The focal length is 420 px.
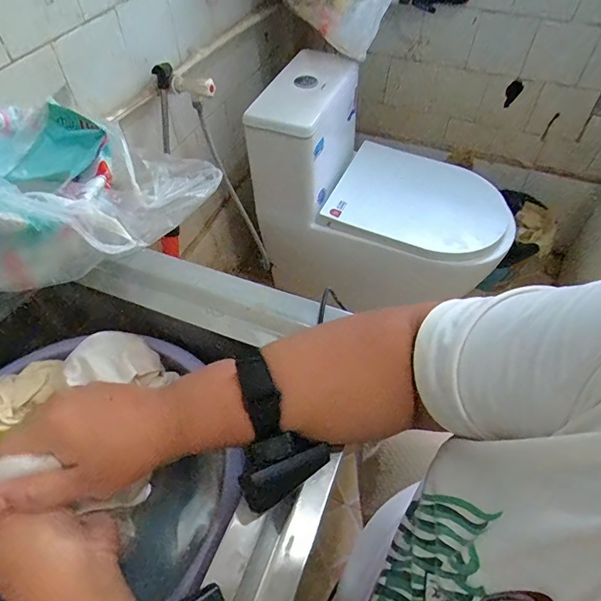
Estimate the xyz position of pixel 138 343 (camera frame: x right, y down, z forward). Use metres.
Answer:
(-0.188, 0.050, 0.483)

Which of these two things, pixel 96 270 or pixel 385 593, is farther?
pixel 96 270

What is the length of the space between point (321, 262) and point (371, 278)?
14.4 centimetres

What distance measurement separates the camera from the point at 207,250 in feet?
3.843

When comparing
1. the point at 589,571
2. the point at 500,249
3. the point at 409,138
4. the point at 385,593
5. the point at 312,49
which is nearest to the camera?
the point at 589,571

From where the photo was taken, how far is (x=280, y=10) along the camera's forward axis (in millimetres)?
984

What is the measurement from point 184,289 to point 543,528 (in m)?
0.384

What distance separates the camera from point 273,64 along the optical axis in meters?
1.142

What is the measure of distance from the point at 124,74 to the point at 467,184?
830 mm

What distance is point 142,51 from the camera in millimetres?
756

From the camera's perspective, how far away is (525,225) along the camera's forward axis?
53.99 inches

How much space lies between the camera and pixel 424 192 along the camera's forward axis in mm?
1192

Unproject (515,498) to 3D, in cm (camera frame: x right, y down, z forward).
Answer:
(13.4, 12.3, 26.0)

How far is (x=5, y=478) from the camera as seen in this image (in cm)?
25.6

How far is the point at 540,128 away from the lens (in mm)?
1427

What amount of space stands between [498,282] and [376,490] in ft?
3.612

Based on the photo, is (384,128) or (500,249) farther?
(384,128)

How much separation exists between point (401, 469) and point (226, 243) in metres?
0.891

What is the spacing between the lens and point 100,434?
27.4 centimetres

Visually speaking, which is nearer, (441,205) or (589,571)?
(589,571)

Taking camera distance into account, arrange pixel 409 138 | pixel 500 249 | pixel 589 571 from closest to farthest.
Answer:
1. pixel 589 571
2. pixel 500 249
3. pixel 409 138

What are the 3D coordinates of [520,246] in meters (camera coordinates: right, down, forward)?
(0.716, -0.175, 1.356)

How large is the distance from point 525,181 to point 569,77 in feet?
1.434
